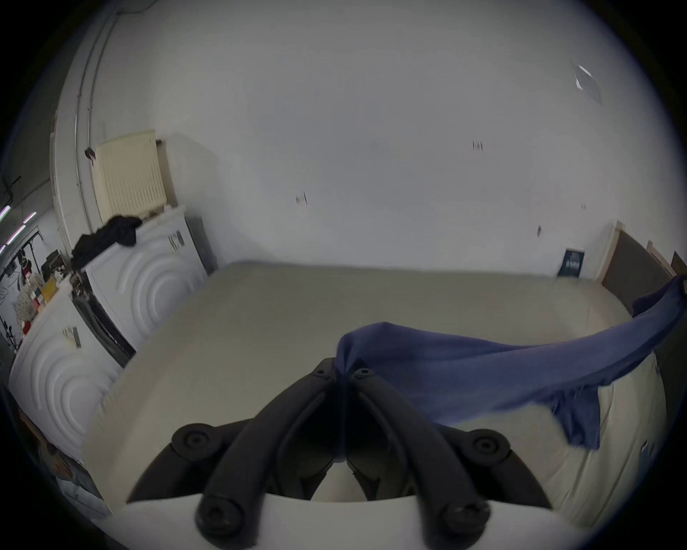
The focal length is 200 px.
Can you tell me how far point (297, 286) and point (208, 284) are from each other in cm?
40.8

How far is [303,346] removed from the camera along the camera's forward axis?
467 mm

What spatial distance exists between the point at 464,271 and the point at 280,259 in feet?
2.607

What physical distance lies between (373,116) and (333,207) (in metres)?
0.362

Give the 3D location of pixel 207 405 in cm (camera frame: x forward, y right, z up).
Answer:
(32.1, -30.2, -28.7)

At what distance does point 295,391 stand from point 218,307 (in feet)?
2.194

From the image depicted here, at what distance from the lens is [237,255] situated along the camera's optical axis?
38.64 inches

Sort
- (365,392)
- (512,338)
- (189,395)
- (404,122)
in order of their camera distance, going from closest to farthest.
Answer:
(365,392) < (189,395) < (512,338) < (404,122)

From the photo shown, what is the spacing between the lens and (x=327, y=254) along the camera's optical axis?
852 mm

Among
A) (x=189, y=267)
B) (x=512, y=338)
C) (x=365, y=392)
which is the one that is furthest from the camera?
(x=189, y=267)

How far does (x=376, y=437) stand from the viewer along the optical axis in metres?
0.063

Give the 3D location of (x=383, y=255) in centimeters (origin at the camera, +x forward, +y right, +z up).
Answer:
(79.6, 15.5, 8.0)

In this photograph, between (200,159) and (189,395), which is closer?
(189,395)

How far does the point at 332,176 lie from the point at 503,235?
0.691 metres

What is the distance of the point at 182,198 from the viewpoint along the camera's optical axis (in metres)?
0.857

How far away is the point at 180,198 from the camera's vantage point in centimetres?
85.8

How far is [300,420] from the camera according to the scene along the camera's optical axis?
0.061m

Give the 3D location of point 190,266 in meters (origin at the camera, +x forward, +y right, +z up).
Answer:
(0.820, -0.761, 0.048)

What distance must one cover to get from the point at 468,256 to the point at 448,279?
16.8 cm

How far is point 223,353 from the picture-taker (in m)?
0.448

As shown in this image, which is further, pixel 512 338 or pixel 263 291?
pixel 263 291

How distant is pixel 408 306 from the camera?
0.557m

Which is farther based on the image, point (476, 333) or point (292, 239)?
point (292, 239)
